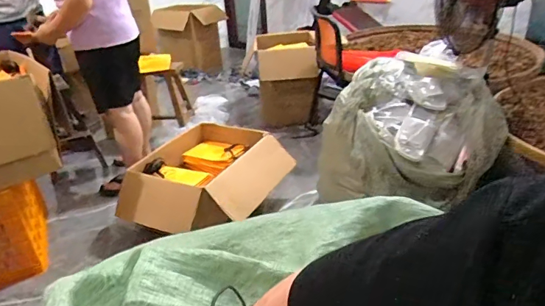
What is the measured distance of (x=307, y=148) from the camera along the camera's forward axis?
7.818ft

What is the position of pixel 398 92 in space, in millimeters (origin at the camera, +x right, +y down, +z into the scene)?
(479, -230, 1589)

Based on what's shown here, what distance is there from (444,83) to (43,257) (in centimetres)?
169.4

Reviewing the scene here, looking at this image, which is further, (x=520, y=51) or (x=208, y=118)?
(x=208, y=118)

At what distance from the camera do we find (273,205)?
6.598 ft

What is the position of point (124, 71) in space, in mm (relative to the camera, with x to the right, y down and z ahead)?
(-726, -400, 2060)

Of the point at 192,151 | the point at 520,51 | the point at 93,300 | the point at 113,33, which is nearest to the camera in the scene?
the point at 93,300

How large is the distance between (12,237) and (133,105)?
2.678ft

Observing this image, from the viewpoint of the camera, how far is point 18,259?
63.57 inches

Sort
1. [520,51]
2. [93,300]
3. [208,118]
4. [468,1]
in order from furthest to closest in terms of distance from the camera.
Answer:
[208,118] > [520,51] > [468,1] > [93,300]

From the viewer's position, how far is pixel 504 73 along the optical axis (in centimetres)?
209.1

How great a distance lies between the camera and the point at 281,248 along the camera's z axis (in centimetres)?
77.1

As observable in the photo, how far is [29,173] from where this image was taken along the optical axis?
4.988ft

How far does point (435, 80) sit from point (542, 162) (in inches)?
17.77

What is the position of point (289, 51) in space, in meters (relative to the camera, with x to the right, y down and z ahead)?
(0.104, -0.614, 2.524)

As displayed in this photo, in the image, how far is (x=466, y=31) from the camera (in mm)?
1791

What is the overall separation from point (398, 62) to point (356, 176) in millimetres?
481

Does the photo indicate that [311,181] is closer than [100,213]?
No

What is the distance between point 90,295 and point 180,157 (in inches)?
55.68

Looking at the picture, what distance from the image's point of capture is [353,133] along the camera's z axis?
60.97 inches

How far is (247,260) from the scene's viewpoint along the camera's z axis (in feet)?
2.349

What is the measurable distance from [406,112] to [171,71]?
1410mm

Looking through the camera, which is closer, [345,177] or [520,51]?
[345,177]
